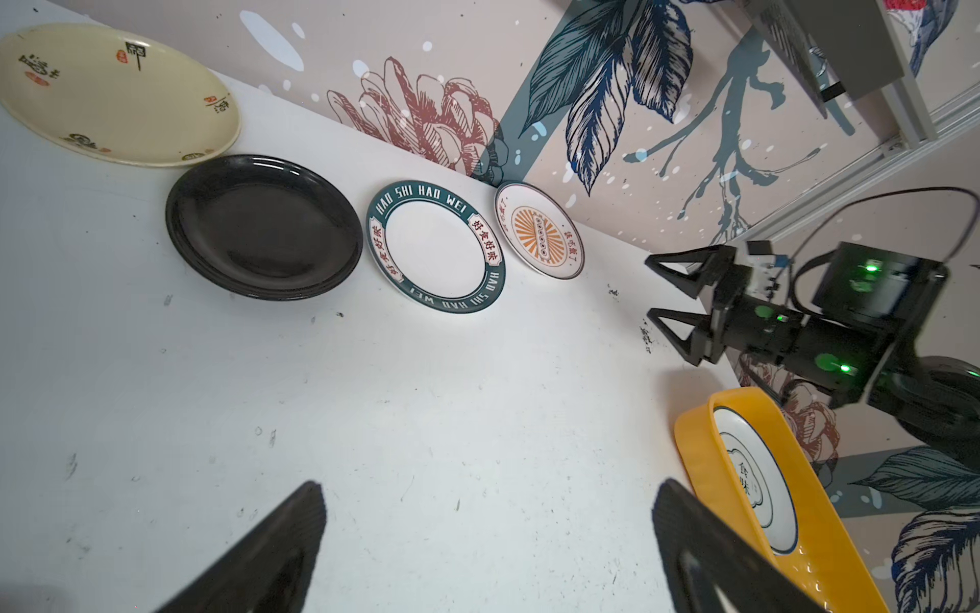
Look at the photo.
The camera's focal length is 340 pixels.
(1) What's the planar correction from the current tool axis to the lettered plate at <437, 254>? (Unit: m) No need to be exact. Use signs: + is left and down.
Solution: 0.06, 0.05
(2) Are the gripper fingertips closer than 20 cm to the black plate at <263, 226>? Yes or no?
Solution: no
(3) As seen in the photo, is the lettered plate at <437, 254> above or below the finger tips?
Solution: above
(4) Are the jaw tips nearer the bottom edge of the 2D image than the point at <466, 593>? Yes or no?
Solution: no
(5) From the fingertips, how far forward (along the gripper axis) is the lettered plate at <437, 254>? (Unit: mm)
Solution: 338
